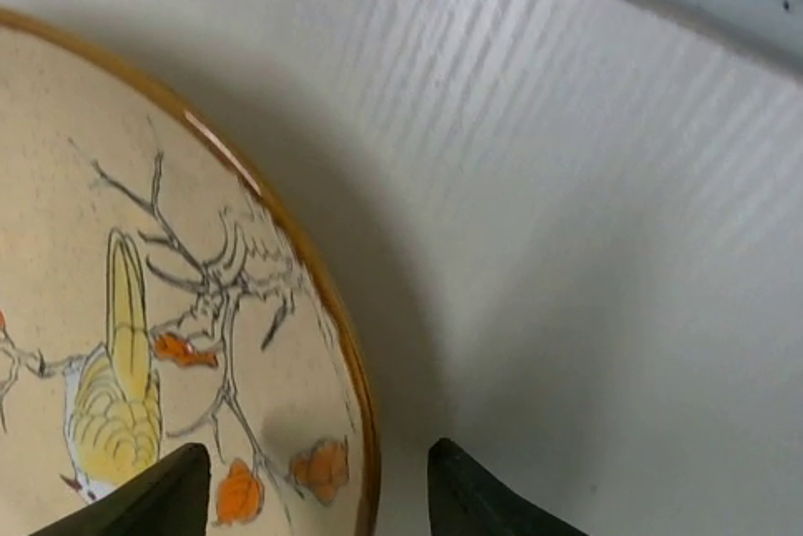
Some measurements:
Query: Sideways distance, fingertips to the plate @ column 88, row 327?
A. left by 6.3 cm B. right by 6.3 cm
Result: A.
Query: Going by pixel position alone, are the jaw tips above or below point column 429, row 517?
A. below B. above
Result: B.
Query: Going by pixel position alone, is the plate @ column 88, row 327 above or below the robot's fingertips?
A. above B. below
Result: A.
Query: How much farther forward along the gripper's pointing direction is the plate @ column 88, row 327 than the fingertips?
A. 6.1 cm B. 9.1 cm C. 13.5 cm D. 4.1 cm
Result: D.
